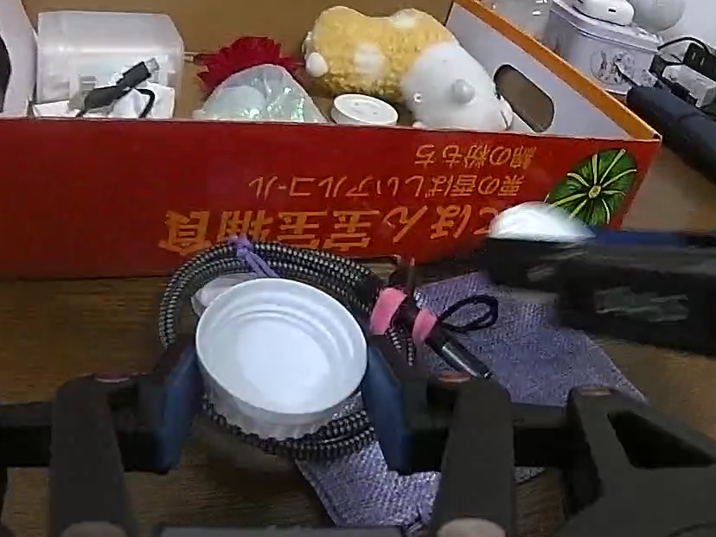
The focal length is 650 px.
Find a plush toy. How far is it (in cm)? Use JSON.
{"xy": [403, 58], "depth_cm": 39.7}
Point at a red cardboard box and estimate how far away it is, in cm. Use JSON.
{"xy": [23, 199], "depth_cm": 20.9}
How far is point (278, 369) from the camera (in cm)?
13.8
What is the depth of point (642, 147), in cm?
27.6
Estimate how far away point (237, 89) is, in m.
0.277
